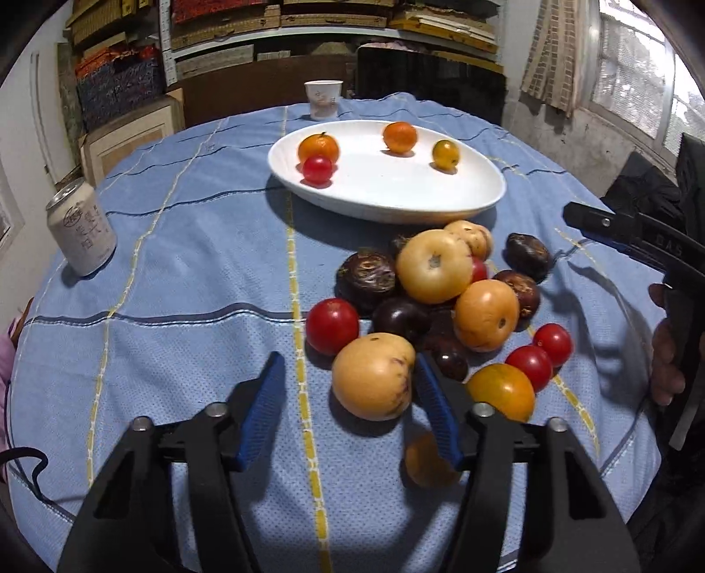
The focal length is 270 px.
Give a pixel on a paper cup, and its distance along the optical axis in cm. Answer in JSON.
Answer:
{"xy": [323, 99], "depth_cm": 42.6}

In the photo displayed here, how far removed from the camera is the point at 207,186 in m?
0.280

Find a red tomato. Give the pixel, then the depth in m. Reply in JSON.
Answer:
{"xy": [317, 169], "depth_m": 0.237}

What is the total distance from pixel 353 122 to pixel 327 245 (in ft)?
0.799

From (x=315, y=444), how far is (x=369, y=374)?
4.8cm

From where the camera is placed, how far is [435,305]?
6.57 inches

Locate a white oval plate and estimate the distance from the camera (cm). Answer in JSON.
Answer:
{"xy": [397, 194], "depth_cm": 24.9}

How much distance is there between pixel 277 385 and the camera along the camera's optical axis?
0.336 ft

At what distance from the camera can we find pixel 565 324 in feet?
0.510

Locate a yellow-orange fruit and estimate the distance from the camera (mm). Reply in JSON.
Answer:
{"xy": [373, 376], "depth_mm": 105}

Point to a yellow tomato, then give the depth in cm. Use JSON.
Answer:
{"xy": [445, 154], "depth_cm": 28.1}

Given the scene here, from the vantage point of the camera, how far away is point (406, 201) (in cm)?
24.2

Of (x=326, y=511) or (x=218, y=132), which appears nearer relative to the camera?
(x=326, y=511)

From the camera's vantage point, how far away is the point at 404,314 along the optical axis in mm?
139

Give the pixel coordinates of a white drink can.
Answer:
(83,229)

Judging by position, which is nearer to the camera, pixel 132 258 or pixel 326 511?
pixel 326 511

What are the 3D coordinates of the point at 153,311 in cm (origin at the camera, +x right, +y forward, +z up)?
(-14.4, 16.2, -1.6)

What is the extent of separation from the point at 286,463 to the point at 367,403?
5.1 cm

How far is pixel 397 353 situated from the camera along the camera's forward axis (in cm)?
11.1

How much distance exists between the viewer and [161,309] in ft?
0.537

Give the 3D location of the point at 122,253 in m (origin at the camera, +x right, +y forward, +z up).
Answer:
(-0.230, 0.203, 0.038)

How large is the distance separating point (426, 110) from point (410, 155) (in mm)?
381

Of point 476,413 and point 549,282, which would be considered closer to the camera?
point 476,413
